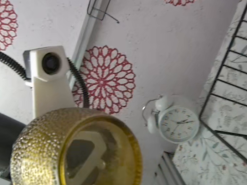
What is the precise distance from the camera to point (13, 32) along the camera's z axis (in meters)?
0.665

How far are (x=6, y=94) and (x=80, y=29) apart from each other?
0.289m

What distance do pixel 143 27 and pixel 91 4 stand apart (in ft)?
0.546

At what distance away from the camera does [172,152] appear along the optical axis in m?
0.803

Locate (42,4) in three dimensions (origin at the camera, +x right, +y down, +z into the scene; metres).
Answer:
(-0.234, -0.235, 0.657)

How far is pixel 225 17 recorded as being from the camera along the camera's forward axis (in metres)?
0.731

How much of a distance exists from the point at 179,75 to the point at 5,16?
1.784ft

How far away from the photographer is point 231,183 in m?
0.486

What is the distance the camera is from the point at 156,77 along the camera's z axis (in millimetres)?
754

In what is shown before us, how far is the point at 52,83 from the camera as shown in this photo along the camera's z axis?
0.232 metres

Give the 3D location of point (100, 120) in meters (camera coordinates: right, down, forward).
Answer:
(-0.015, 0.015, 0.144)

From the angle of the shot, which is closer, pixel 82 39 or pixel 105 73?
pixel 82 39

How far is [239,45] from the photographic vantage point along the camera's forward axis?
1.946 feet

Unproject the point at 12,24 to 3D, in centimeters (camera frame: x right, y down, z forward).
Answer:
(-31.8, -18.5, 66.0)

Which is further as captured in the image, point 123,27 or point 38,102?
point 123,27

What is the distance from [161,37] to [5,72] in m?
0.478

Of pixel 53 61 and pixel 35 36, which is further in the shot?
pixel 35 36

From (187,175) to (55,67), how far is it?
0.513 meters

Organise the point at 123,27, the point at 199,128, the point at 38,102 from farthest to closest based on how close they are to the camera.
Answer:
the point at 123,27 → the point at 199,128 → the point at 38,102

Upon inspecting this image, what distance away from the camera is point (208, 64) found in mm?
761

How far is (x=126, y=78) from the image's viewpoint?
744 millimetres

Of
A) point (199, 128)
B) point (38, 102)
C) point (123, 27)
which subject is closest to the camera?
point (38, 102)

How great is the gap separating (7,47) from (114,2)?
1.092 feet
